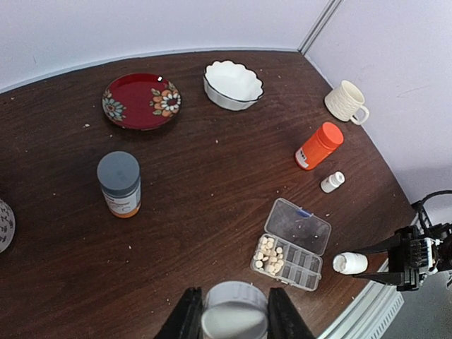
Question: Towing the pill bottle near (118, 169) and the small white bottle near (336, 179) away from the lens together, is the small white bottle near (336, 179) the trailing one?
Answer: No.

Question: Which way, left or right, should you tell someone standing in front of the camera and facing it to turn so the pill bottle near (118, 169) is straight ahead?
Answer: Right.

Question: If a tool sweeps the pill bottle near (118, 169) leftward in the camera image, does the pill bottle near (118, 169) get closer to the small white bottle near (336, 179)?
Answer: No.

